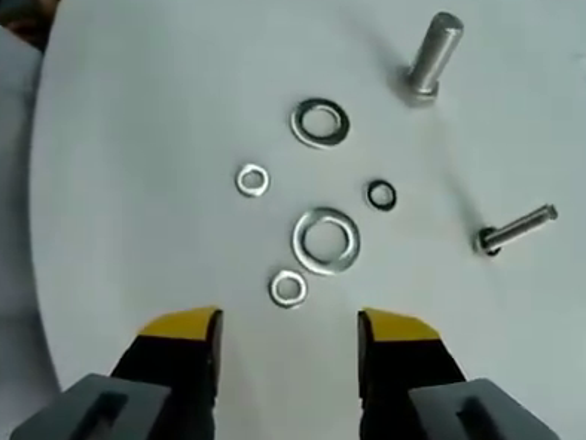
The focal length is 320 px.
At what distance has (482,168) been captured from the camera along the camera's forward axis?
0.18 metres

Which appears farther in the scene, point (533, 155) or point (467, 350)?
point (533, 155)

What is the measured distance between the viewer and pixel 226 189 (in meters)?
0.17

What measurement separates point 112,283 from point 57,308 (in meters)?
0.04

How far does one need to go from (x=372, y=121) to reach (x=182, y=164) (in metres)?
0.12

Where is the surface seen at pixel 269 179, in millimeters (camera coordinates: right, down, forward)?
(-12, -22, 170)

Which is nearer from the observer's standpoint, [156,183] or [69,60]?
[156,183]

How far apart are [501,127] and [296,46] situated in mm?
165

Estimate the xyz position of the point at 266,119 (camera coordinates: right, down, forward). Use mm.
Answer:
(-15, -60, 182)

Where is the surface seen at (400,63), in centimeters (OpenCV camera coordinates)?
(8.1, -11.2, 20.2)

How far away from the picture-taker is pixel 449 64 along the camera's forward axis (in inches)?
8.11

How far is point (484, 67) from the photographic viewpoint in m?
0.21

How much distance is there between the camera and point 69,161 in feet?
0.55

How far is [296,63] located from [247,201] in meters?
0.10

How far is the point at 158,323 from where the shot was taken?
0.308 feet

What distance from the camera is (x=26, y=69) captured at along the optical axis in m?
0.18

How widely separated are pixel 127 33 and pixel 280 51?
136 millimetres

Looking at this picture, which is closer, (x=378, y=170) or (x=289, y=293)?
(x=289, y=293)

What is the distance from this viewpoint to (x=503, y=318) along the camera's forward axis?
0.15 m

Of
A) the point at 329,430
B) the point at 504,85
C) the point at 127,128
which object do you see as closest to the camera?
the point at 329,430

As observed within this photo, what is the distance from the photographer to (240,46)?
0.655ft

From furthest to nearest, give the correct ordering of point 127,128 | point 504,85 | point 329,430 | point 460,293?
1. point 504,85
2. point 127,128
3. point 460,293
4. point 329,430

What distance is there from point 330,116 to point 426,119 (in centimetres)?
6.5
